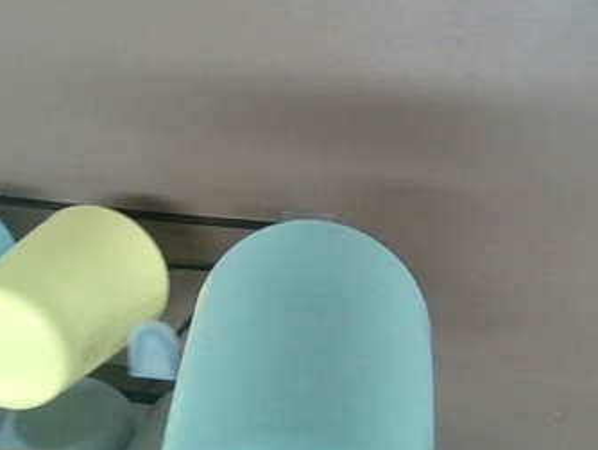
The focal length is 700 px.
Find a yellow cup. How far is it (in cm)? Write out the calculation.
Pixel: (49, 312)
Endpoints: (8, 253), (99, 363)
Span in pixels = √((99 - 8)² + (363 - 253)²) = 143 px
Physical span ≈ 6.1 cm
Depth = focal length · physical span / span in pixels = 700 · 6.1 / 143 = 29.9 cm
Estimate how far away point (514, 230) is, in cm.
40.2
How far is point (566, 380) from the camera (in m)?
0.43
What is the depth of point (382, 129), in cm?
39.4
